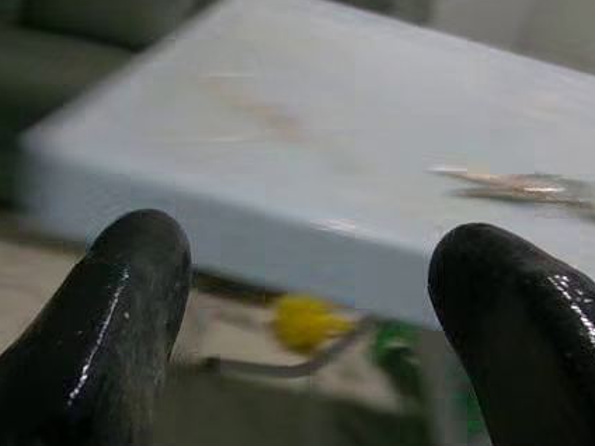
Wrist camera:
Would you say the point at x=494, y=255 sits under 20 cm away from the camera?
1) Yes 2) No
1
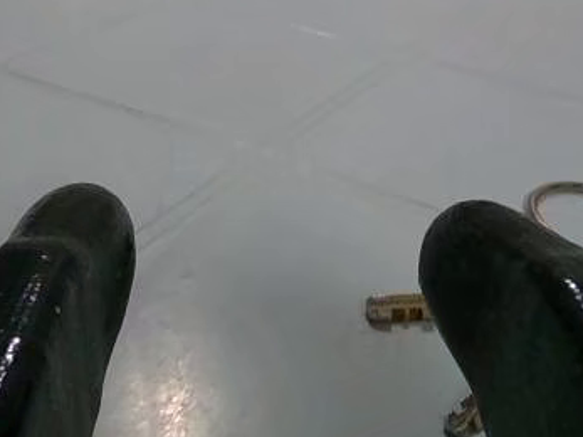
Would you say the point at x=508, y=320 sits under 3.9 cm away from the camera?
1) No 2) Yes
1
